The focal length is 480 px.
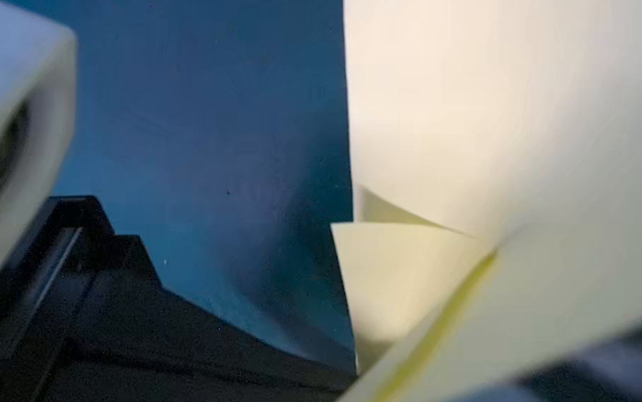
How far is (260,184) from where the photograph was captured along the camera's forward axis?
168 millimetres

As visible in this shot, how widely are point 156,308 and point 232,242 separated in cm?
7.7

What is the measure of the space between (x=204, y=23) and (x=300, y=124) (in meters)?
0.057

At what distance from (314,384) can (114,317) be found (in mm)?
49

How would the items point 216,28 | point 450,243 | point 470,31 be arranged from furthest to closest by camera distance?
point 216,28 > point 450,243 > point 470,31

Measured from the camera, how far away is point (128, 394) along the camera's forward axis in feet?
0.357

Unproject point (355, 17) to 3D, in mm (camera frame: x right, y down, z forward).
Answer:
(8, -37, 100)

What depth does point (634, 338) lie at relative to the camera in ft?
0.256

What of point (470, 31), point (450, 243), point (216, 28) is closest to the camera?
point (470, 31)

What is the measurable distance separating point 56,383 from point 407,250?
0.078 m

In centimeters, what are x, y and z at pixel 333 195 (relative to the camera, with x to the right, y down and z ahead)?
(0.4, -0.2, 13.7)

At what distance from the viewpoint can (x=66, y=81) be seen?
3.35 inches

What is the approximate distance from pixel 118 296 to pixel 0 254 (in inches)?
1.67

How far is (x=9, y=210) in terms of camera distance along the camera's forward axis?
8.3 centimetres

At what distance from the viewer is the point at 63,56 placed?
80 millimetres

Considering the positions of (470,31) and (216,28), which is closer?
(470,31)

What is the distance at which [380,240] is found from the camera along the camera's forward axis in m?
0.115

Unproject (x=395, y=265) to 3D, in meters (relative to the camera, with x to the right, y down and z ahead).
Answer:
(0.018, 0.014, 0.113)

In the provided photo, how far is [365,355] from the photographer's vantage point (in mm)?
132

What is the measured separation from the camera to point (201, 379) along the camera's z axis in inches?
4.46

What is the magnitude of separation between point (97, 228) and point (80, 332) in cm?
4.0

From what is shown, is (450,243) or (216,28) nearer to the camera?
(450,243)
